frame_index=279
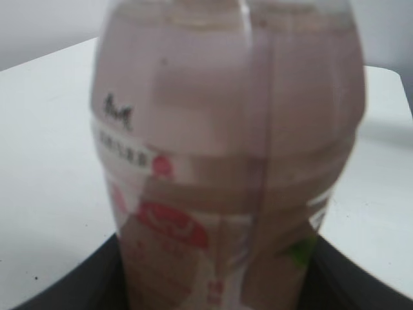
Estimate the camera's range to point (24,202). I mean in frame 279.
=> That's 8.8 inches.
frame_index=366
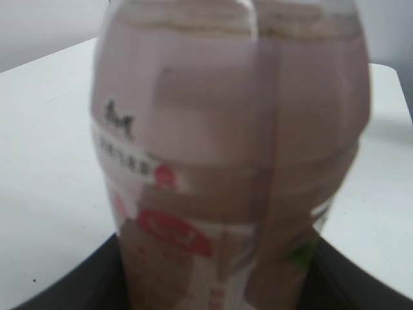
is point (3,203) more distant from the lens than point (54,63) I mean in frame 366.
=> nope
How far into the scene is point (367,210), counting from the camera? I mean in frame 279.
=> 9.1 inches or so.
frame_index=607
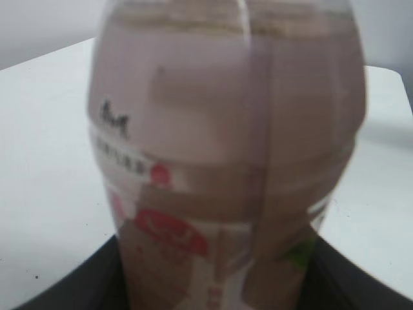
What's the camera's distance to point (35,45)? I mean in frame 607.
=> Maybe 18.3 inches.
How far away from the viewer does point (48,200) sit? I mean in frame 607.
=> Close to 8.9 inches.
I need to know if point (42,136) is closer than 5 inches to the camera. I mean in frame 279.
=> nope
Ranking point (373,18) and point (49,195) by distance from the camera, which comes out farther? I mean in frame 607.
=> My answer is point (373,18).
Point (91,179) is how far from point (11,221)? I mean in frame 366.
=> Best guess: 2.3 inches.
